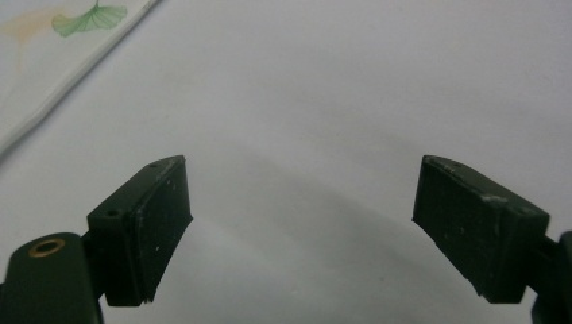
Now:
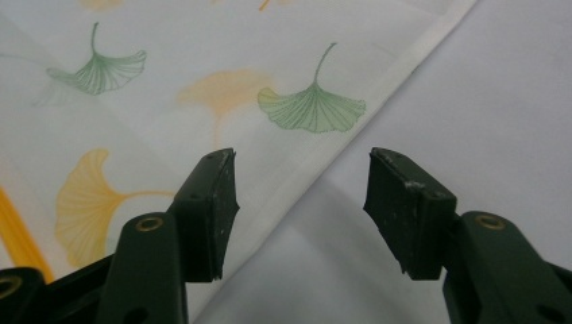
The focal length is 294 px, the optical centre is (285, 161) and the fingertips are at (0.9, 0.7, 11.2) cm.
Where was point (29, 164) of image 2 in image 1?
out of view
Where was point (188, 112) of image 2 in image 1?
out of view
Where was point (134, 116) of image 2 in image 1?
out of view
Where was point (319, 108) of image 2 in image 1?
[91, 17]
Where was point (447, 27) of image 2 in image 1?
out of view
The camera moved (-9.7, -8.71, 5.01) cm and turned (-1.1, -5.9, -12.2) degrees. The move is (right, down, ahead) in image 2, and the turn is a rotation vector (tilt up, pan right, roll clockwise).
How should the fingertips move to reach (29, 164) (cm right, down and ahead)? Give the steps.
In image 1: out of view, so can't triangulate
Depth by eye ≈ 15.7 cm
Right of the camera = (x - centre x) · depth / focal length = (29 - 285) · 15.7 / 294 = -13.7 cm
Down from the camera = (y - centre y) · depth / focal length = (164 - 161) · 15.7 / 294 = 0.2 cm
Offset = (right, down, depth) - fingertips = (-13.7, 0.2, 15.7) - (0.9, 0.7, 11.2) = (-14.6, -0.5, 4.5) cm
Is that point where the fingertips would close? no
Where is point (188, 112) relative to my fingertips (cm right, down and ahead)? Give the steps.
In image 1: out of view, so can't triangulate
Depth by eye ≈ 16.3 cm
Right of the camera = (x - centre x) · depth / focal length = (188 - 285) · 16.3 / 294 = -5.4 cm
Down from the camera = (y - centre y) · depth / focal length = (112 - 161) · 16.3 / 294 = -2.7 cm
Offset = (right, down, depth) - fingertips = (-5.4, -2.7, 16.3) - (0.9, 0.7, 11.2) = (-6.3, -3.4, 5.1) cm
Is that point where the fingertips would close? no
